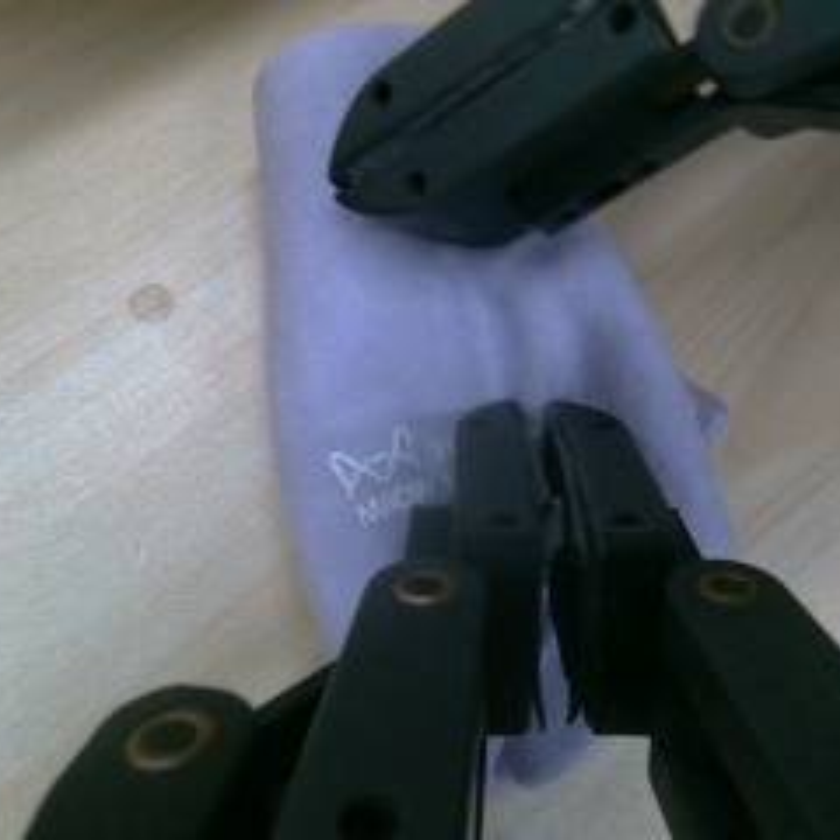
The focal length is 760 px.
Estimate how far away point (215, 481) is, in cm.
11.4
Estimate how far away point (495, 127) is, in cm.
8.1
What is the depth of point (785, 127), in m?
0.078
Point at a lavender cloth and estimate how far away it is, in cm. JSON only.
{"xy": [421, 327], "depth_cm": 9.1}
